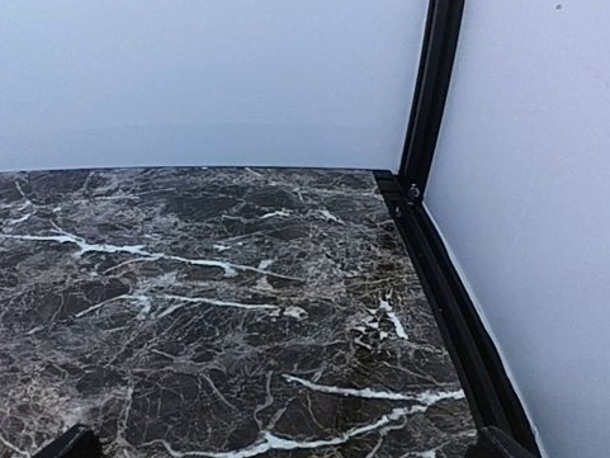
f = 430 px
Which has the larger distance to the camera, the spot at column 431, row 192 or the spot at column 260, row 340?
My answer is the spot at column 431, row 192.
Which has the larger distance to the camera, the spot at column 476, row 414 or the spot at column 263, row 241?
My answer is the spot at column 263, row 241.
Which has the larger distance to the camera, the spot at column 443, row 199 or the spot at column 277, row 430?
My answer is the spot at column 443, row 199.
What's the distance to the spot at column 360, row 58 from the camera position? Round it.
Its depth is about 0.45 m.
